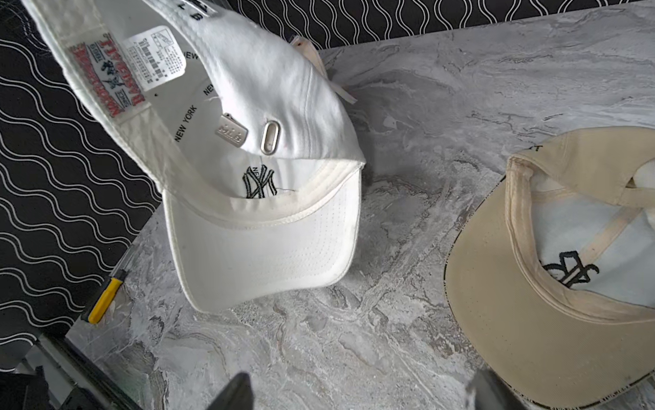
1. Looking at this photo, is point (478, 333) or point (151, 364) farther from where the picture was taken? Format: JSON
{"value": "point (151, 364)"}
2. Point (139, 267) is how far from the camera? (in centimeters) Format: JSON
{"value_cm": 67.5}
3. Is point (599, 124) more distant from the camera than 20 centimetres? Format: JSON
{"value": true}
